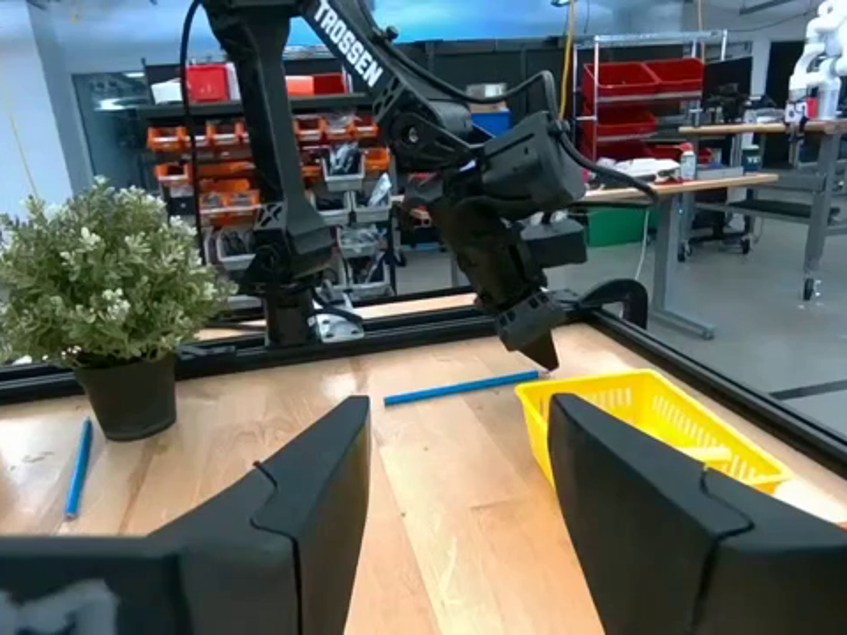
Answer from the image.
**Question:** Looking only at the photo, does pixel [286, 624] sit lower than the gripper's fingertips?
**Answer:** yes

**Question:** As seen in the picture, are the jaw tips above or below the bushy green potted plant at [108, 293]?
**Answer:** below

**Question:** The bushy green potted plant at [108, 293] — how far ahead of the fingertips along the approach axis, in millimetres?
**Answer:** 314mm

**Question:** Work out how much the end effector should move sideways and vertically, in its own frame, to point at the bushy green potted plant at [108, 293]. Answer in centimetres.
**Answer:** 23.7cm left and 7.8cm down

